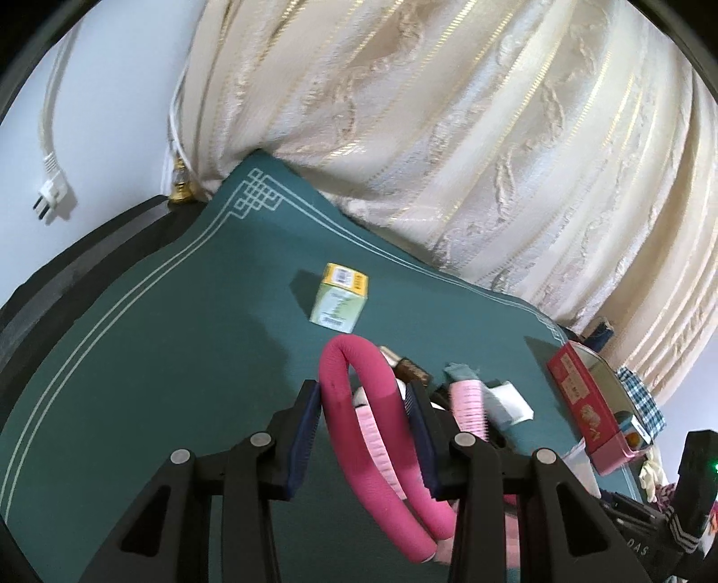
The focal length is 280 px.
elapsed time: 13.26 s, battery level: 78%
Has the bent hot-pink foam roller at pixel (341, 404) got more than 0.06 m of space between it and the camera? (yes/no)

yes

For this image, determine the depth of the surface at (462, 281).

0.538 m

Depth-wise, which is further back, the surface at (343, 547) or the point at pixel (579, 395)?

the point at pixel (579, 395)

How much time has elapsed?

The elapsed time is 13.26 s.

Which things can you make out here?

I can see a curtain, a white plug on a cord, a small carton, a red box, a bent pink foam piece, a pink hair roller and black gripper fingers on a dark green surface.

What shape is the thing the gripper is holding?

It is a long, soft-looking tube bent over into a narrow loop.

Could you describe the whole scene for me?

A black two-fingered gripper holds a bent bright pink foam piece above a dark green surface with a pale line border. Small items lie behind it, including a little carton and a pink roller, with an open red box off to the right. A pale, shiny striped curtain hangs at the back, and a white plug dangles against the wall on the left.

